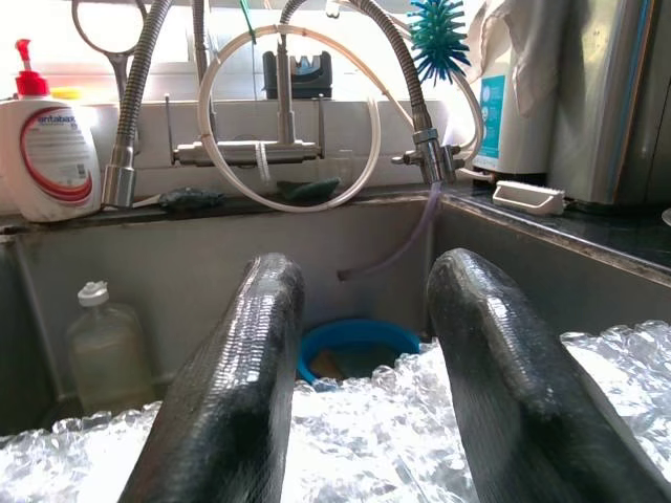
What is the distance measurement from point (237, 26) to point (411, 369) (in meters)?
0.484

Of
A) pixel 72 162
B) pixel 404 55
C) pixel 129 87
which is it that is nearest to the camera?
pixel 129 87

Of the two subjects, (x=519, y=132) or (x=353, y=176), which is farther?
(x=353, y=176)

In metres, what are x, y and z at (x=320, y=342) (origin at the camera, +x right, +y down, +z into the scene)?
(-0.025, 0.123, 0.565)

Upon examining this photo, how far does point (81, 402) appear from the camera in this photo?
50.2 cm

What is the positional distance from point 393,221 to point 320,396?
459mm

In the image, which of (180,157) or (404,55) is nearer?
(404,55)

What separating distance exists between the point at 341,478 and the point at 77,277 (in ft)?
1.606

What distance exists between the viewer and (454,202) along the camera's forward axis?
1.743 feet

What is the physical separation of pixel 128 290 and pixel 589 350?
495mm

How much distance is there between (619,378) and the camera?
135 mm

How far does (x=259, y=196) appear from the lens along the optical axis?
502mm

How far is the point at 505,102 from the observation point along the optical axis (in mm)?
505

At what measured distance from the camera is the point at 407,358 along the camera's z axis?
0.147 metres

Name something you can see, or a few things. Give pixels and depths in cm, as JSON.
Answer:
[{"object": "faucet", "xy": [283, 93], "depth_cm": 51.0}]

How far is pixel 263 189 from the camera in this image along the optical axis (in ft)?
1.787

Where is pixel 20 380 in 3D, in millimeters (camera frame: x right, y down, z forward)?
(-331, 136, 437)

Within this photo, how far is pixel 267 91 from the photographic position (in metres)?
0.547
